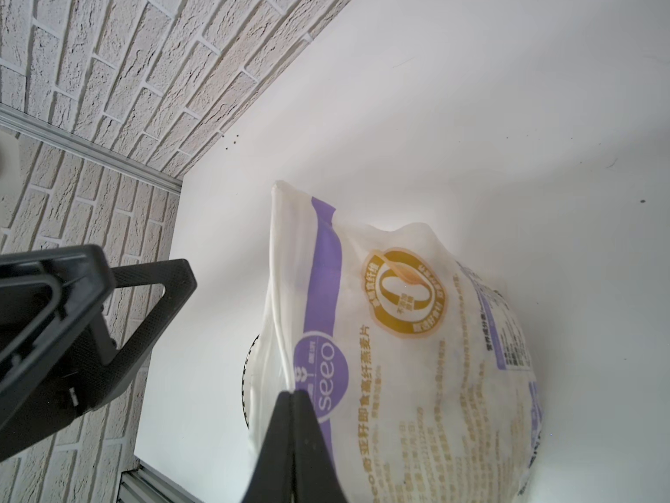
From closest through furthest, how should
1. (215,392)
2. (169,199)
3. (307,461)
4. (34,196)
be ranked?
1. (307,461)
2. (215,392)
3. (34,196)
4. (169,199)

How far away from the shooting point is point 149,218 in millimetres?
804

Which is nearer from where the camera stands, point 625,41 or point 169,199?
point 625,41

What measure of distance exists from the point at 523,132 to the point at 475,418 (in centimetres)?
21.9

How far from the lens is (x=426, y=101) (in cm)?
33.6

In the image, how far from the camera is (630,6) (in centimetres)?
23.9

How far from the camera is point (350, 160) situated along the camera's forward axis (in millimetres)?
394

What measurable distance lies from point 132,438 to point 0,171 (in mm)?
789

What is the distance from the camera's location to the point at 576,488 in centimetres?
19.8

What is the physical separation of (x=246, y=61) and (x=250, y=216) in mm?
304

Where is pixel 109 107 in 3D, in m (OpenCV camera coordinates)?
(-0.545, -0.325, 0.631)

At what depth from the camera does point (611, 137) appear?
0.23 metres

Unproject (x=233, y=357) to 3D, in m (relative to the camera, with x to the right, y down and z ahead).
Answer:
(-0.170, 0.161, 0.465)

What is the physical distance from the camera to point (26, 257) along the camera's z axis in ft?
0.27

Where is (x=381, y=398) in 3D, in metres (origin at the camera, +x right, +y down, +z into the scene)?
(0.018, 0.057, 0.127)

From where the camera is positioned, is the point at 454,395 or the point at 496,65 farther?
the point at 496,65

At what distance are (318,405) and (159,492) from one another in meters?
0.63

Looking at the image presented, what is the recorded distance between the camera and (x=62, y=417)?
0.12 metres

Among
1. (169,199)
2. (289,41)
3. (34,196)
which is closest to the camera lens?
(289,41)

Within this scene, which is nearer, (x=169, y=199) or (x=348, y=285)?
(x=348, y=285)

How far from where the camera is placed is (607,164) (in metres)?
0.23

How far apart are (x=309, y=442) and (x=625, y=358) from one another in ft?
0.71

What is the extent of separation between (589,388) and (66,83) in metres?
0.94
